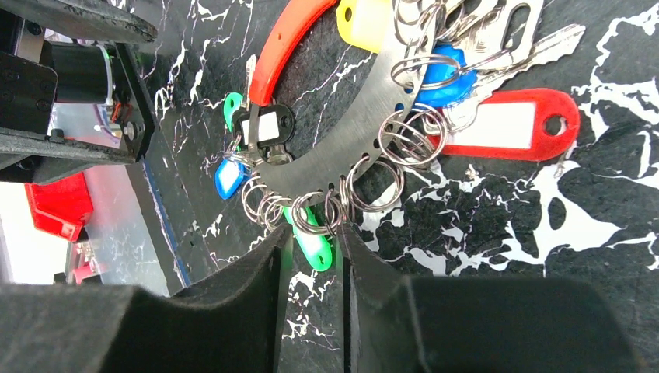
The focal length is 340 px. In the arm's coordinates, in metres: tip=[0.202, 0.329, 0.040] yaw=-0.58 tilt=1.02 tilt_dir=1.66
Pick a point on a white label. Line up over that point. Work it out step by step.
White label: pixel (502, 127)
Where the gripper would land: (349, 220)
Offset right in the image ≈ 0.070 m
Offset up in the image ≈ 0.043 m
Image right, in the arm's axes = (cos(yaw), sin(yaw)) = (cos(-0.58), sin(-0.58)) = (0.836, -0.548)
Image up, in the arm's axes = (-sin(yaw), cos(yaw)) = (0.548, 0.836)
Move = offset right * image right + offset up * image up = 0.070 * (0.836, -0.548) + 0.043 * (0.548, 0.836) = (0.082, -0.002) m
Target = tip + move = (0.202, 0.329) + (0.082, -0.002) = (0.284, 0.327) m
Length of the move = sqrt(0.082^2 + (-0.002)^2) = 0.082 m
Lined up to begin with (within 0.02 m)? 0.082 >= 0.02, so no
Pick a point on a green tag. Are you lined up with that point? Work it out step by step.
Green tag: pixel (314, 245)
Where the gripper would land: (349, 220)
Offset right in the image ≈ -0.021 m
Offset up in the image ≈ -0.016 m
Image right, in the arm's axes = (cos(yaw), sin(yaw)) = (cos(-0.58), sin(-0.58)) = (0.836, -0.548)
Image up, in the arm's axes = (-sin(yaw), cos(yaw)) = (0.548, 0.836)
Move = offset right * image right + offset up * image up = -0.021 * (0.836, -0.548) + (-0.016) * (0.548, 0.836) = (-0.026, -0.002) m
Target = tip + move = (0.202, 0.329) + (-0.026, -0.002) = (0.176, 0.327) m
Length of the move = sqrt((-0.026)^2 + (-0.002)^2) = 0.026 m
Lined up (within 0.02 m)? 0.026 >= 0.02, so no
